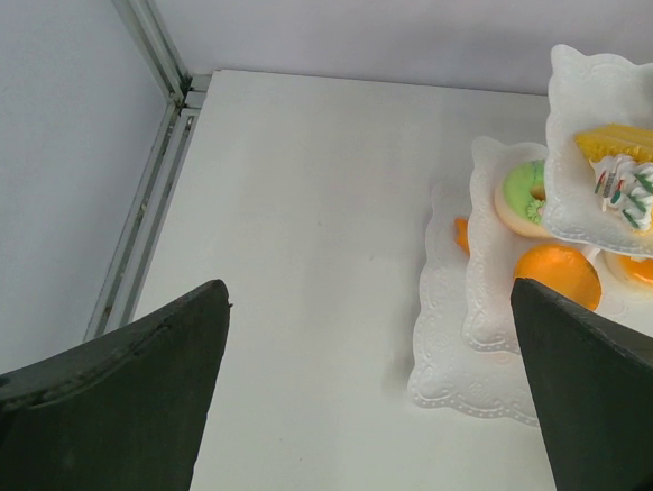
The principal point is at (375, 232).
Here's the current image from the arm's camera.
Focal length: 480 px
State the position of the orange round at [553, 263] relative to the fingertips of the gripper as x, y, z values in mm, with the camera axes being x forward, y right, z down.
206, 133, 6
